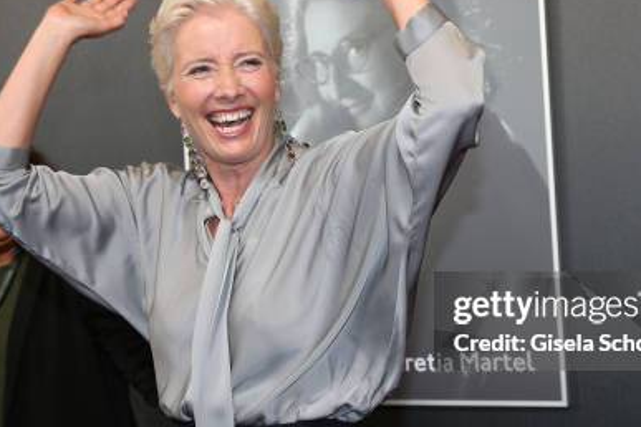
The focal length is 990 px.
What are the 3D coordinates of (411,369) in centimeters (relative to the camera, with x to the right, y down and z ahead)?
(24, 41, 262)

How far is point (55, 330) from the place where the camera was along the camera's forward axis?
2.34 m

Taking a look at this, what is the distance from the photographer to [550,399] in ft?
8.26

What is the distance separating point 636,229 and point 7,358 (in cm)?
156

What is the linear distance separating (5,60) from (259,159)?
1.80 metres

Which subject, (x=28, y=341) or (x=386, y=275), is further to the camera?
(x=28, y=341)

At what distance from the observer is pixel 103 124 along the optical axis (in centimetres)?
301

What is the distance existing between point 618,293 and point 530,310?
222 mm

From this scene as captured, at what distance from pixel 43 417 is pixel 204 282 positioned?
94cm

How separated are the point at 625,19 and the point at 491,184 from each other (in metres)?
0.54

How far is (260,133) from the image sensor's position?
5.25 ft

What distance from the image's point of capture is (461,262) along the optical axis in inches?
101

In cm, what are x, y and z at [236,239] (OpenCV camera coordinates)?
(-13, 4, 157)

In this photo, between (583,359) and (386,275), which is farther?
(583,359)

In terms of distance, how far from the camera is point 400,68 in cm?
266

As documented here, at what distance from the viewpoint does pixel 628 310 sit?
8.13 ft

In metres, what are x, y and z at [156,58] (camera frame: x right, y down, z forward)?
(-0.27, -0.26, 1.66)

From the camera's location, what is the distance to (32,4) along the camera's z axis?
123 inches

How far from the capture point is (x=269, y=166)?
164 cm

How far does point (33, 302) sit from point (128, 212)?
0.73 m

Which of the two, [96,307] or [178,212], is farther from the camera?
[96,307]
